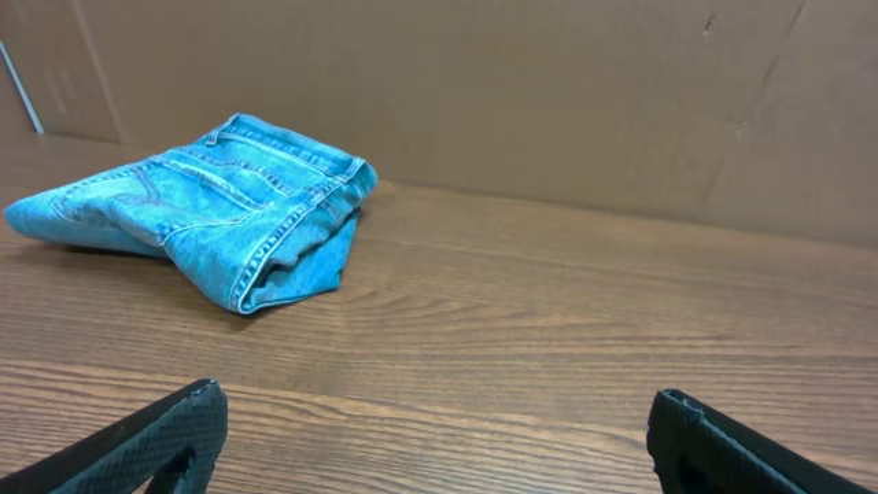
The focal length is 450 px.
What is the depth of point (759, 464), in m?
0.065
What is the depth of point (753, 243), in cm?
60.1
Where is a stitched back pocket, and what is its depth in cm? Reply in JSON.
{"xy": [154, 198], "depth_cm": 36.6}
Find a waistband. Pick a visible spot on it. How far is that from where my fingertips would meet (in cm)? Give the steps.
Where the fingertips would meet: pixel (436, 405), depth ≈ 9.5 cm
Waistband: pixel (324, 157), depth ≈ 47.3 cm
Ahead = object depth - fingertip depth = 47.3 - 9.5 = 37.8 cm
Right of the fingertips ≈ -12.2 cm
Down from the fingertips ≈ -13.0 cm
Distance = √(ahead² + right² + down²) = √(37.8² + (-12.2)² + (-13.0)²) = 41.8 cm
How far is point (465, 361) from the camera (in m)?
0.340
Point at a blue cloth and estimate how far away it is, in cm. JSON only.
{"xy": [236, 205], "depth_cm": 39.9}
